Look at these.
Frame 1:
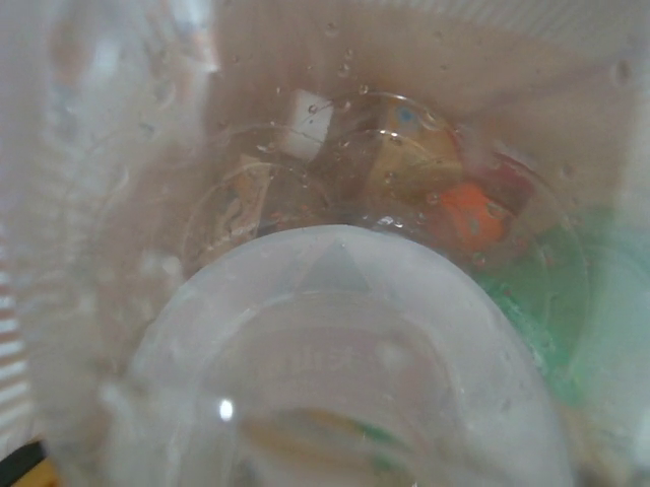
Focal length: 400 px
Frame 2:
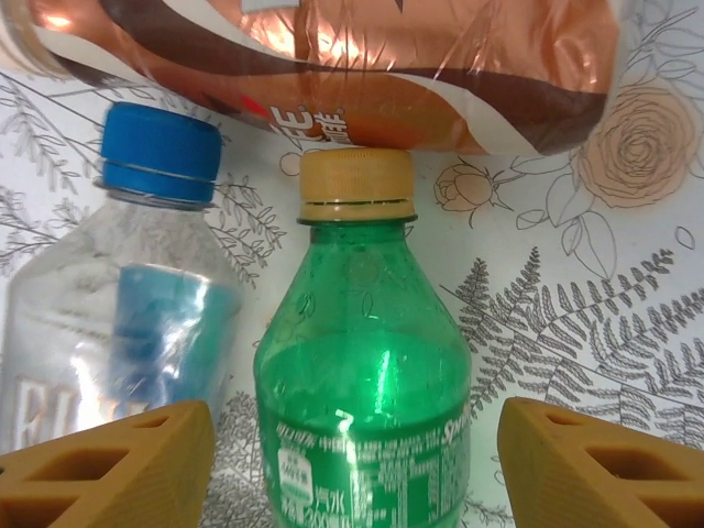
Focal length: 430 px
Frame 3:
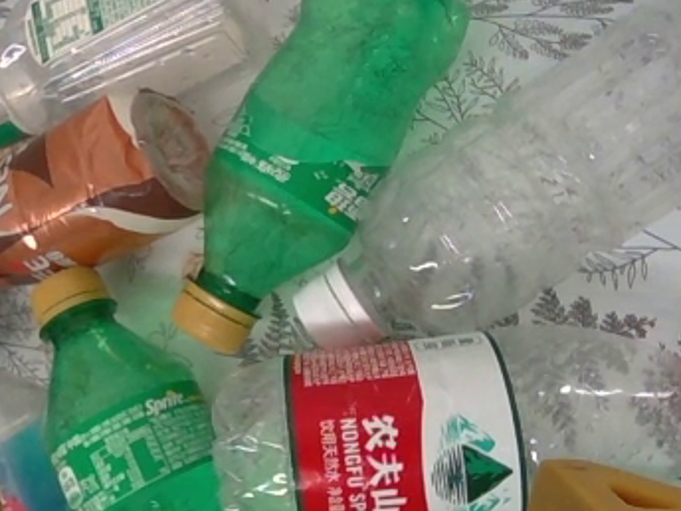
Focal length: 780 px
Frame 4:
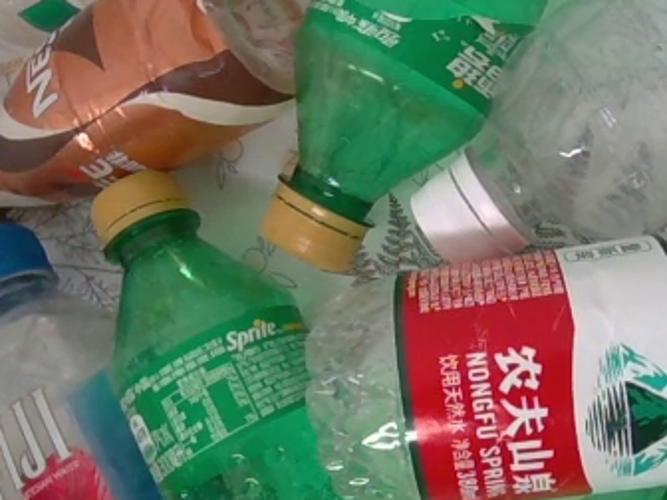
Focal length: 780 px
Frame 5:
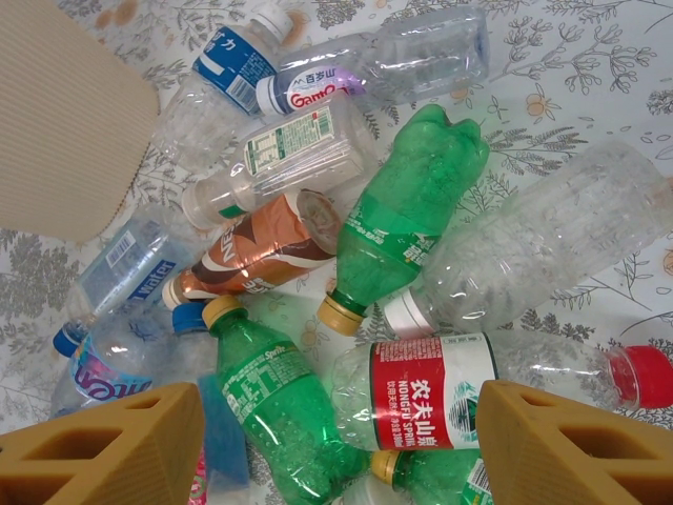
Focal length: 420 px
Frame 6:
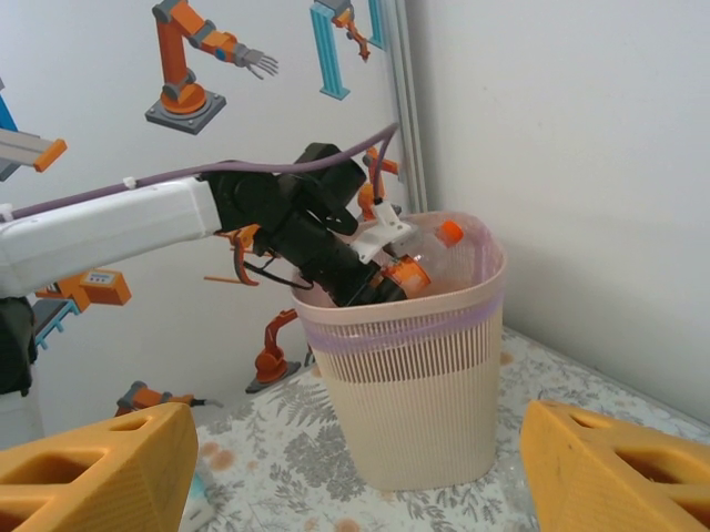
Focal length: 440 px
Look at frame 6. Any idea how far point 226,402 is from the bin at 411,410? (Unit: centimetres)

49.8 centimeters.

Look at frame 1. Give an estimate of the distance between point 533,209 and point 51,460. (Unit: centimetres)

14.4 centimeters.

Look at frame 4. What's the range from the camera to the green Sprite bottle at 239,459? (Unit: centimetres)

21.1 centimeters.

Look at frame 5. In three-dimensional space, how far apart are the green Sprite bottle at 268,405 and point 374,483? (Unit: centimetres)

8.0 centimeters.

